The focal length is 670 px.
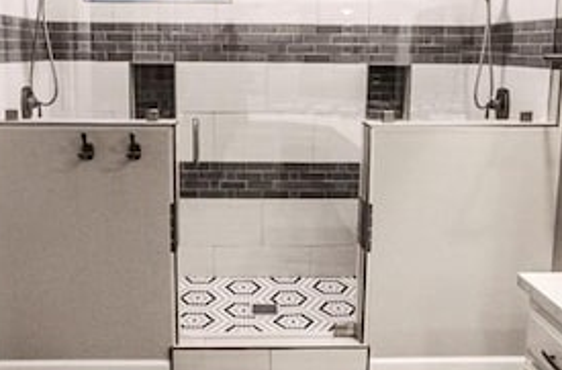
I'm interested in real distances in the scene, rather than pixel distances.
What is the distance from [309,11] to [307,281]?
157 cm

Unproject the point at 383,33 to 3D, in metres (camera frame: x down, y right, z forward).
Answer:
(-0.87, 0.58, 3.77)

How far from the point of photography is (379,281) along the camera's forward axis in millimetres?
3072

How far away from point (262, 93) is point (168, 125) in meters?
1.06

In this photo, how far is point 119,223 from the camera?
2.94m

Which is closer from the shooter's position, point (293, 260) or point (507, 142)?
point (507, 142)

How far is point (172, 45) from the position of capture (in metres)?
3.74

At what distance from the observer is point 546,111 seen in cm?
306

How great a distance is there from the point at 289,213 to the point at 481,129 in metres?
1.36

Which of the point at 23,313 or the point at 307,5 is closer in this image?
the point at 23,313

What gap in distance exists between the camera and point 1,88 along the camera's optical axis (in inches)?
117

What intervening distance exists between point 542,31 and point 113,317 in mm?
2385

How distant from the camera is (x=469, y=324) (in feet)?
10.3

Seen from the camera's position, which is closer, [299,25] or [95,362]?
[95,362]

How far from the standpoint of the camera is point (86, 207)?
2926 millimetres

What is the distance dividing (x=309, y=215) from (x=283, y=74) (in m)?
0.84

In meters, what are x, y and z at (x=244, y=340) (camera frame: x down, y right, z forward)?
(0.72, -0.17, 3.15)

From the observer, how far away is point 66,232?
294 centimetres

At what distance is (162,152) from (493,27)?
6.28ft

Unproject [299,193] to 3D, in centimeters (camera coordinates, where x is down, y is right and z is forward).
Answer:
(4, 11, 392)

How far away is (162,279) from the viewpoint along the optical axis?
3002 mm
